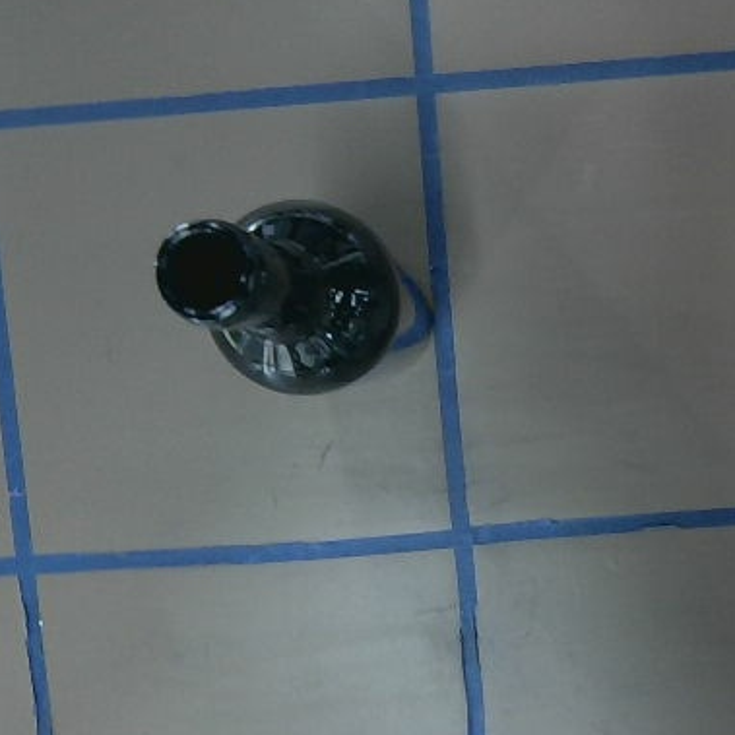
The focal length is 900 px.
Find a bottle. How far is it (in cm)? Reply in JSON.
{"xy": [293, 286], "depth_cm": 26.8}
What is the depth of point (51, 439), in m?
0.49
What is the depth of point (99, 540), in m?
0.49
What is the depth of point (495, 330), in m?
0.48
